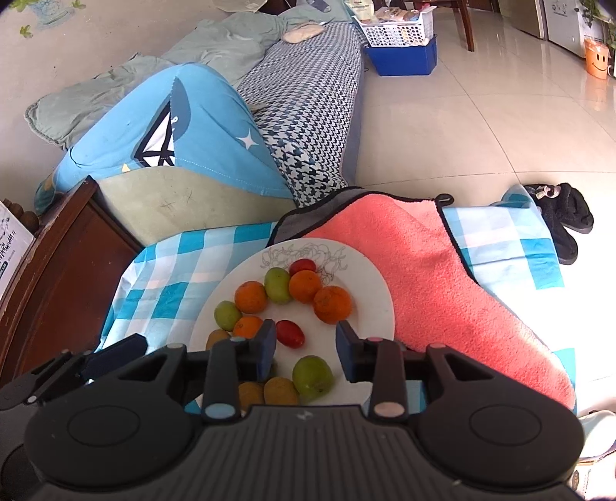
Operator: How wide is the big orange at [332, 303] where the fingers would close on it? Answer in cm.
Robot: The big orange at [332, 303]: about 3.3 centimeters.
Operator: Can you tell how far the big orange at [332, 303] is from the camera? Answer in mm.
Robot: Depth: 225 millimeters.
